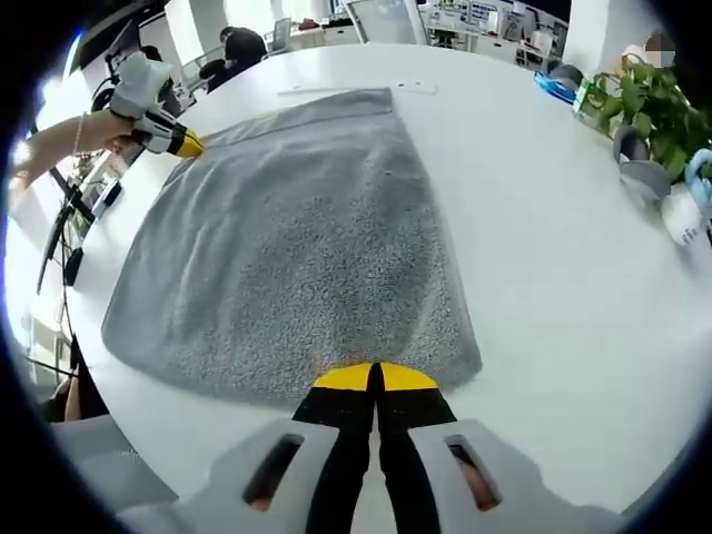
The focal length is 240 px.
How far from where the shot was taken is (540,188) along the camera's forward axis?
180 mm

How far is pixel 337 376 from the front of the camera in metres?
0.092

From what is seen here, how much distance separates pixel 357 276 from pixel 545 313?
131mm

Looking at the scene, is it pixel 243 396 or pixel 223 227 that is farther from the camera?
pixel 223 227

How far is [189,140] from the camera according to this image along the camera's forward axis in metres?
0.222

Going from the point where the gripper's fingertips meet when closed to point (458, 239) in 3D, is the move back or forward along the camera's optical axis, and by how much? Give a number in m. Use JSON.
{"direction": "forward", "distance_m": 0.029}

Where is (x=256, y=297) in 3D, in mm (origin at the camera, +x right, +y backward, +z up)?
(-70, -135, -23)

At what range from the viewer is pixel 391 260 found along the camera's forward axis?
13.9 cm

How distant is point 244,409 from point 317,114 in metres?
0.319

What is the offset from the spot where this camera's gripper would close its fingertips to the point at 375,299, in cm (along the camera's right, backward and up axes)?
(-0.7, -0.1, 3.4)

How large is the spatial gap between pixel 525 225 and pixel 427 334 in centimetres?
12.4

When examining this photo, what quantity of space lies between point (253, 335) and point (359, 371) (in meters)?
0.070

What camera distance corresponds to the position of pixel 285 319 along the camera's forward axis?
128mm

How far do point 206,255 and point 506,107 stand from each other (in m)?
0.447

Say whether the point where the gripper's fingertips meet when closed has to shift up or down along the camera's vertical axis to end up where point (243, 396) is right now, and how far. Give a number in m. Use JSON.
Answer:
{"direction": "down", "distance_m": 0.025}

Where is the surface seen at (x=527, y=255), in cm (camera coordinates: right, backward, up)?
(11.9, -14.7, 0.4)

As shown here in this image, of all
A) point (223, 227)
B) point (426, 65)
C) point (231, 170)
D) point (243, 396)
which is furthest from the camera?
point (426, 65)

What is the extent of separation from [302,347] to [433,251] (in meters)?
0.097

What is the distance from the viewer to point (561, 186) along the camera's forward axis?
0.597 feet

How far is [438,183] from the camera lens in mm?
185

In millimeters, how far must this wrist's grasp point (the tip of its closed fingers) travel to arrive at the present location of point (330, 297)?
48

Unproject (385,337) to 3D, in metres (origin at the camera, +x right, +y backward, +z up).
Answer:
(0.009, -0.121, -0.041)

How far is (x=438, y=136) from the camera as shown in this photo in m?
0.221

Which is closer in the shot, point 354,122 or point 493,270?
point 493,270

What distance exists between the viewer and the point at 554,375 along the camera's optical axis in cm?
10.4

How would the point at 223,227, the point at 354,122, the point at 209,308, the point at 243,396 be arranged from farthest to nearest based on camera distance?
the point at 354,122 → the point at 223,227 → the point at 209,308 → the point at 243,396

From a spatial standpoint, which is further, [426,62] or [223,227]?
[426,62]
